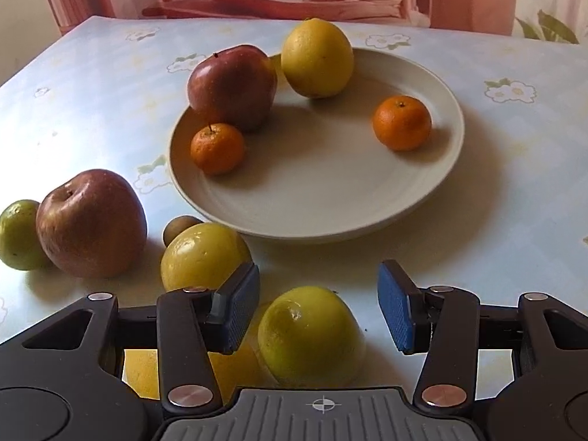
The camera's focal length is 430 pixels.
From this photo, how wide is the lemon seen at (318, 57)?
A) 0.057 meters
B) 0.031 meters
A)
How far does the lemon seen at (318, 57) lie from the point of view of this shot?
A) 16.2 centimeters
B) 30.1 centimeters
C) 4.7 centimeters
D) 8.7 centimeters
B)
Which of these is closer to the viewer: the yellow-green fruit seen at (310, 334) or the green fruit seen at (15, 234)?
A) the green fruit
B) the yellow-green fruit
B)
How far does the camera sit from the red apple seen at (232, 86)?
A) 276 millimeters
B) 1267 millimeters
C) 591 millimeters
A)
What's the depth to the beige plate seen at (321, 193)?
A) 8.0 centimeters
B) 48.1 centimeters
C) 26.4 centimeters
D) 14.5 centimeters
C)
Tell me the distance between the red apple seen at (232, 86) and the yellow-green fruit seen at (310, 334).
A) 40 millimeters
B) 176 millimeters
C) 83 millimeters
B)
